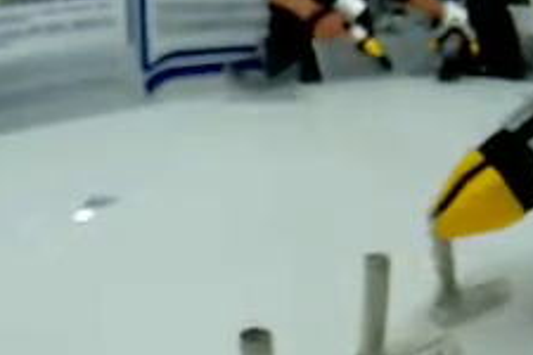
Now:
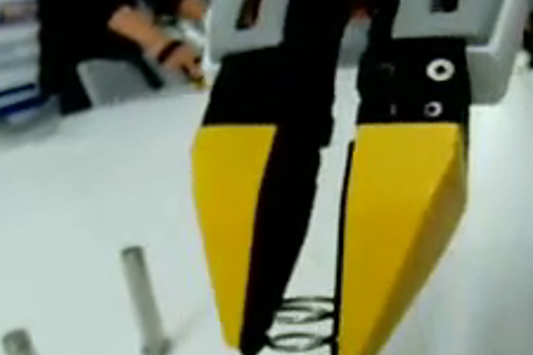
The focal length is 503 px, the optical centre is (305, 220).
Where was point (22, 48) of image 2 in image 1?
[249, 10]
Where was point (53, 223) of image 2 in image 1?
[318, 178]
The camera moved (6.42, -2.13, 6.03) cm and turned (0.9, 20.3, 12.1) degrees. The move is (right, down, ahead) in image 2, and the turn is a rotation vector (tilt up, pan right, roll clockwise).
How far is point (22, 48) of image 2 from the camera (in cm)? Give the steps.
Same point in image 1: (249, 10)
Lens distortion: too large to triangulate
Depth ≈ 210.7 cm
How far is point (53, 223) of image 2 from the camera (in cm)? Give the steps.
Same point in image 1: (318, 178)
Lens distortion: too large to triangulate
Depth ≈ 44.5 cm
